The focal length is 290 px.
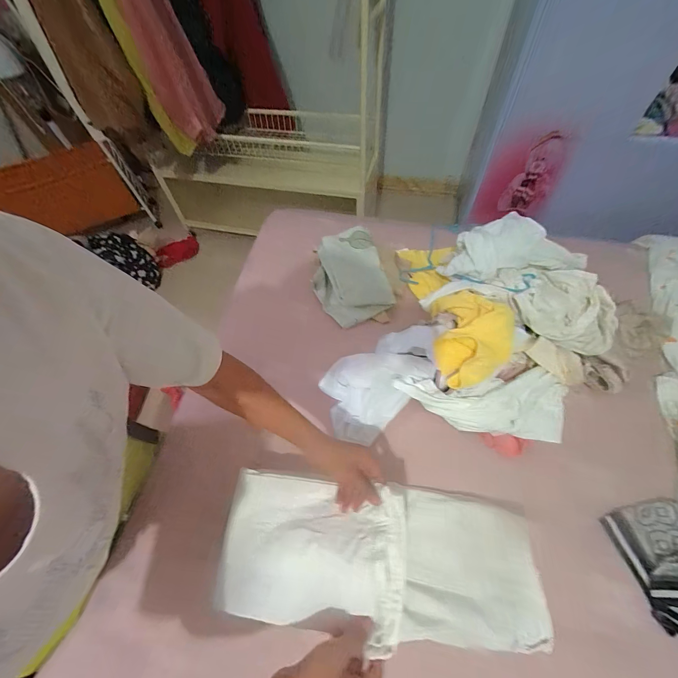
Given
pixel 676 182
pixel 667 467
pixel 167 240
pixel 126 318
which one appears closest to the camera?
pixel 126 318

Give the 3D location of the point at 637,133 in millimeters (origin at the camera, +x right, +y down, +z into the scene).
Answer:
(1154, -794, 1120)

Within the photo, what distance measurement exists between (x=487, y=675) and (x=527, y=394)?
47.6 centimetres

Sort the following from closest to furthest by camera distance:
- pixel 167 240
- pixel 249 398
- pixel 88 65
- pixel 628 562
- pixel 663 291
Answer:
pixel 249 398
pixel 628 562
pixel 663 291
pixel 88 65
pixel 167 240

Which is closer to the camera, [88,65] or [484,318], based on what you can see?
[484,318]

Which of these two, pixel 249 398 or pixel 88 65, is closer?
pixel 249 398

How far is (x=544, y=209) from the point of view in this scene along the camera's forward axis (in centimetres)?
141.9

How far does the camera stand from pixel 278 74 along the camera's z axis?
1502 mm

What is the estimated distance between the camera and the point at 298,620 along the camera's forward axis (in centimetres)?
39.7

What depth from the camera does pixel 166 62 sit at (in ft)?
3.31

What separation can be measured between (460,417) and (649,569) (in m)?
0.37

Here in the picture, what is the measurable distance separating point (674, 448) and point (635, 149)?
126.7cm

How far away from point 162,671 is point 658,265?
52.31 inches

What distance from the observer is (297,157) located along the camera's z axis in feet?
4.67

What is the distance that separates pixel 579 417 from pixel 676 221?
1.39 metres

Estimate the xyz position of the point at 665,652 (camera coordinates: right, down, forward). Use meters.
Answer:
(0.500, 0.481, 0.444)

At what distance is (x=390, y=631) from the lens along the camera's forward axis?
361 mm

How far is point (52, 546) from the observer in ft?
0.70

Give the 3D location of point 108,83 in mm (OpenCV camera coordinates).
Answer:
(-789, -877, 993)

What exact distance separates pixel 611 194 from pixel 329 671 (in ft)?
6.24

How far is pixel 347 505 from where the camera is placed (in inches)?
18.18

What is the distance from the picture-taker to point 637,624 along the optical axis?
46.5cm

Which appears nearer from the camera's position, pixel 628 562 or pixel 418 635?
pixel 418 635
